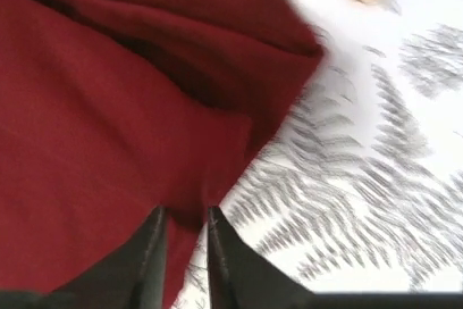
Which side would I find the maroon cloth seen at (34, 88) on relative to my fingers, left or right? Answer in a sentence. In this image, the maroon cloth seen at (34, 88) sits on the gripper's left.
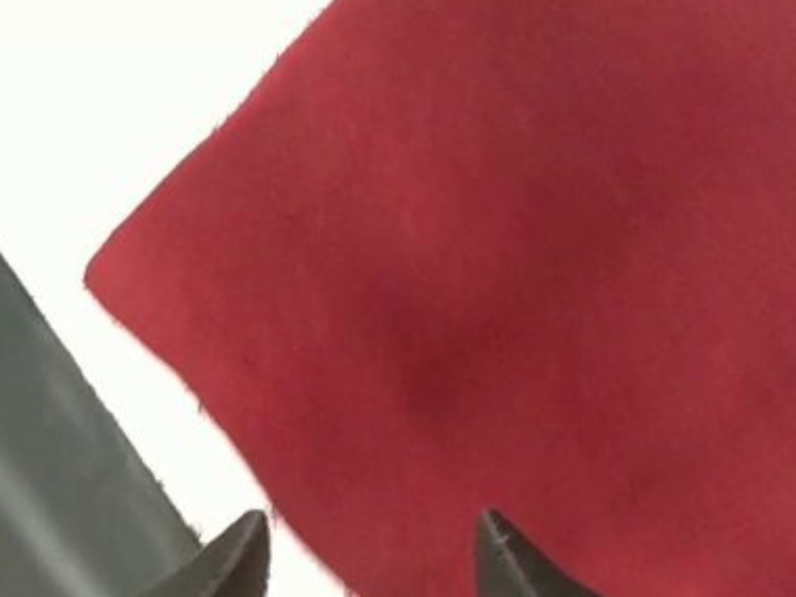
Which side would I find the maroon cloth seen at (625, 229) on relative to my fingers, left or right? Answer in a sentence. In this image, the maroon cloth seen at (625, 229) sits on the gripper's right.
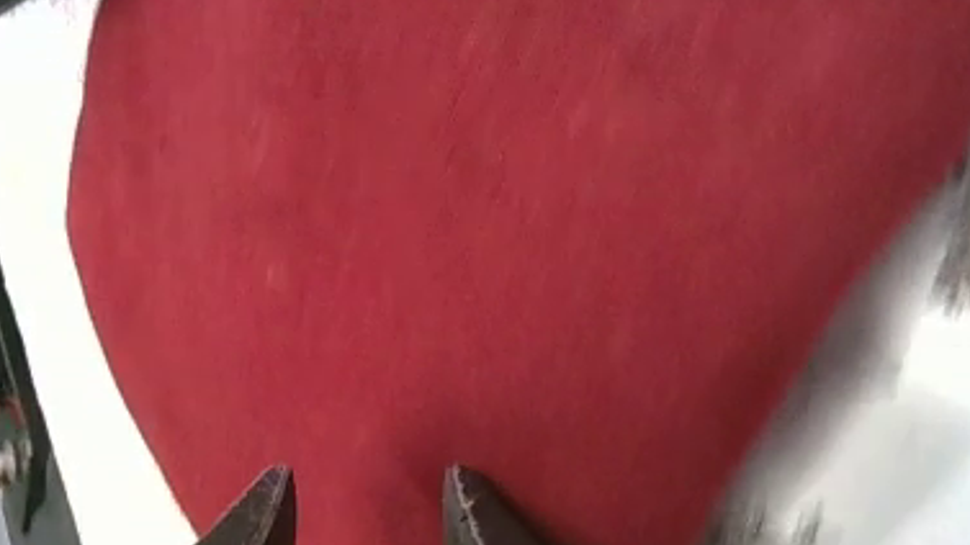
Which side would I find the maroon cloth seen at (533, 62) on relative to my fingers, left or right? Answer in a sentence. In this image, the maroon cloth seen at (533, 62) sits on the gripper's right.
